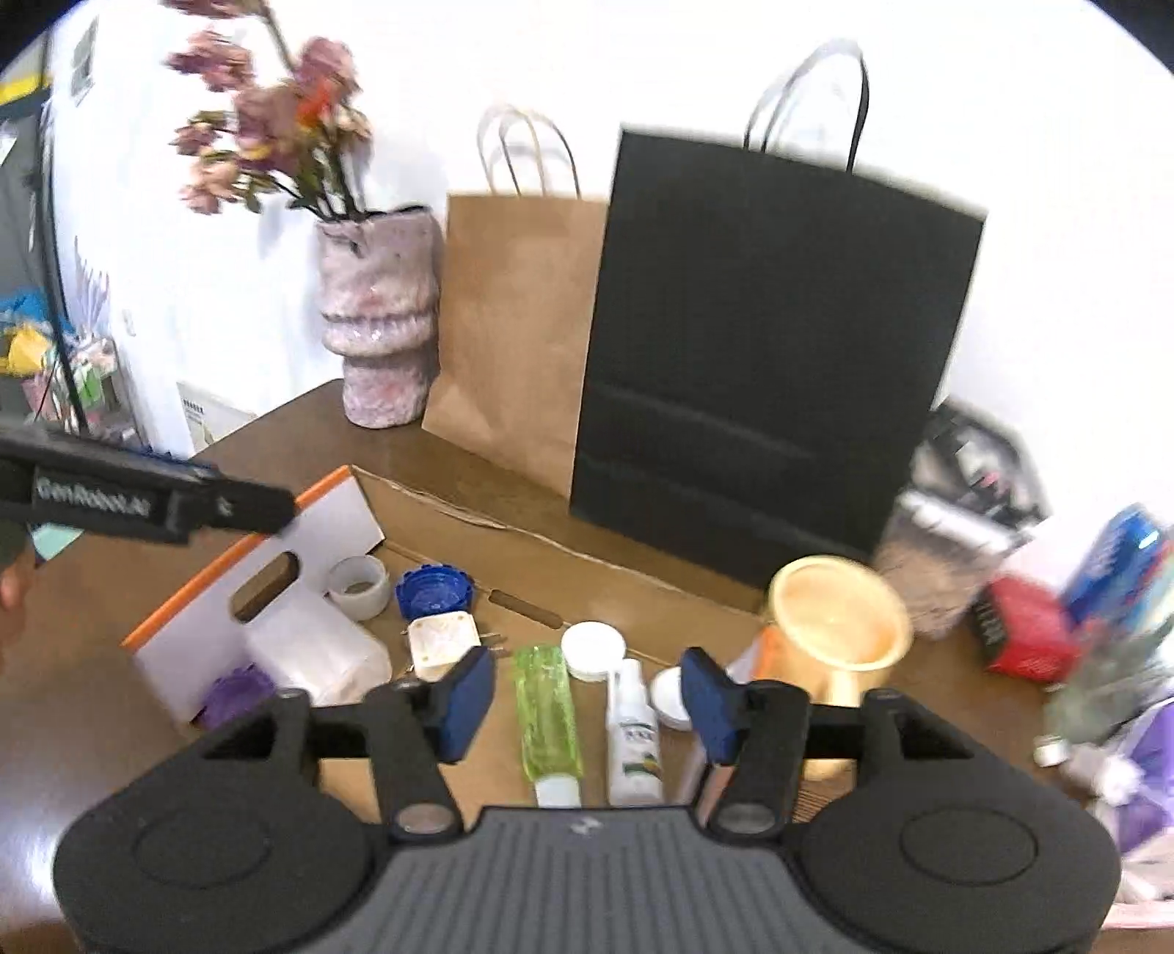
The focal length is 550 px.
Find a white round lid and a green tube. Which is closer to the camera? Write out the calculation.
White round lid: at (593, 650), depth: about 35.0 cm
Green tube: at (547, 716), depth: about 29.8 cm
Compare the depths: 29.8 < 35.0
Answer: green tube
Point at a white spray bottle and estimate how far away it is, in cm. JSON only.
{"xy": [635, 742], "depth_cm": 28.6}
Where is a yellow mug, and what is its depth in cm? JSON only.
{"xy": [841, 624], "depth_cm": 33.0}
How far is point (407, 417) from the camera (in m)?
0.59
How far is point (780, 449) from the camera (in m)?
0.37
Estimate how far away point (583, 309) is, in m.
0.43
